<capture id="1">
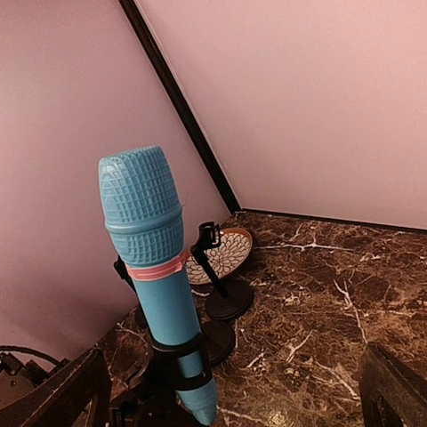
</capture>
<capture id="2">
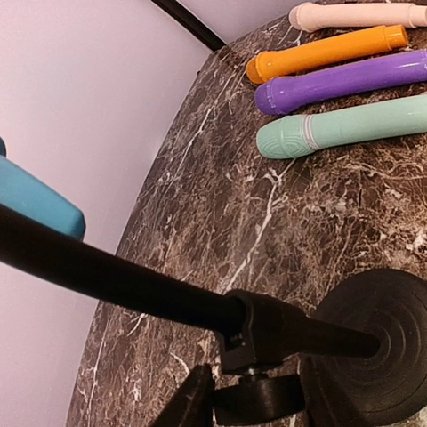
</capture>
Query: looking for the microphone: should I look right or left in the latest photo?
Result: right
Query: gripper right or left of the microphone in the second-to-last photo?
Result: right
